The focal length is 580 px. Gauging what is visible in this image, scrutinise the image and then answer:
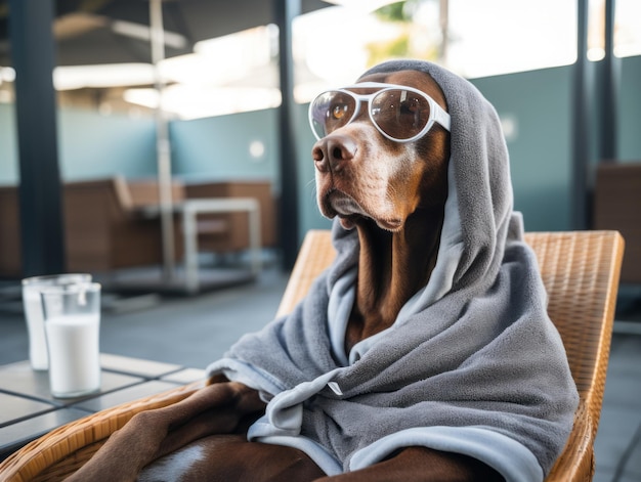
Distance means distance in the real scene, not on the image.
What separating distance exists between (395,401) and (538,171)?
4.58 meters

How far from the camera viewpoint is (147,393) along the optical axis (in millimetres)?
1452

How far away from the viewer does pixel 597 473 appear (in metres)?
1.62

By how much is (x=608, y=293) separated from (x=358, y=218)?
0.58 metres

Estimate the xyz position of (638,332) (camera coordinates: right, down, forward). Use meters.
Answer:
(1.79, 0.51, 3.29)

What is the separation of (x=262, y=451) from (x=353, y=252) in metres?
0.43

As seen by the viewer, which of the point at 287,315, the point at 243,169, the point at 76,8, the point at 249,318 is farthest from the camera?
the point at 243,169

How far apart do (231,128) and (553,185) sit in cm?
536

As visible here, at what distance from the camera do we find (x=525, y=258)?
1.09 m

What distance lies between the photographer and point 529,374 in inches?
35.3

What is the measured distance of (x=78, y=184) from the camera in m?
4.86

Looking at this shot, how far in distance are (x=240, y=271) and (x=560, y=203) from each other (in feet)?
11.2

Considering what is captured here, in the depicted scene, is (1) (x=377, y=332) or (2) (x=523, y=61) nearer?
(1) (x=377, y=332)

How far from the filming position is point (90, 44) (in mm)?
5406

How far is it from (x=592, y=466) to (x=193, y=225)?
437 cm

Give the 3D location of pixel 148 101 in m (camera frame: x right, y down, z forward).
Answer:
(-2.35, -1.91, 8.02)

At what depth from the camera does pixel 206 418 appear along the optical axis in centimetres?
109

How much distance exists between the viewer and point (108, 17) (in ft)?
16.7

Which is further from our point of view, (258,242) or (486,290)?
(258,242)

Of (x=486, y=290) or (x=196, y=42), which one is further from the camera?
(x=196, y=42)

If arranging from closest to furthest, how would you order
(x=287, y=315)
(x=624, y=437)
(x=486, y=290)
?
(x=486, y=290) → (x=287, y=315) → (x=624, y=437)

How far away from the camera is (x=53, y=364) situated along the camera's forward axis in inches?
56.5

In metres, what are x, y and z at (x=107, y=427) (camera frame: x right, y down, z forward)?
(-0.39, 0.34, 1.06)
